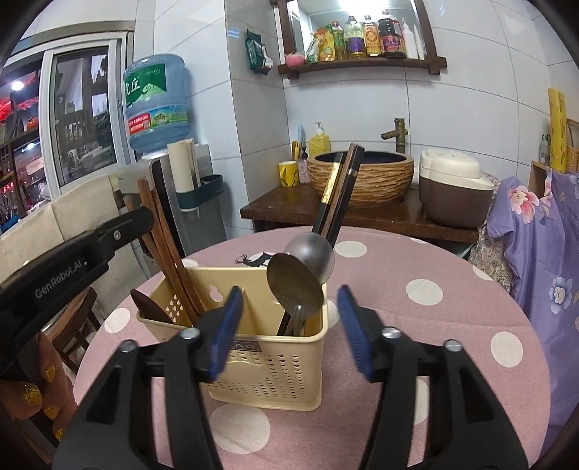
the pink polka-dot table located at (452, 325) depth value (centimetres) = 24.4
measured distance the cream plastic utensil caddy located at (275, 365) to the pink polka-dot table located at (452, 325) (centimetres) = 27.8
closer to viewer the cream plastic utensil caddy located at (275, 365) vs the point at (418, 326) = cream plastic utensil caddy located at (275, 365)
depth of the point at (356, 129) (centimetres) = 90.3
distance from camera to the point at (387, 179) (centimetres) = 58.2
true distance the point at (448, 191) to the point at (305, 291) (centimetres) = 50.9
the point at (305, 291) camera distance (centimetres) = 13.6
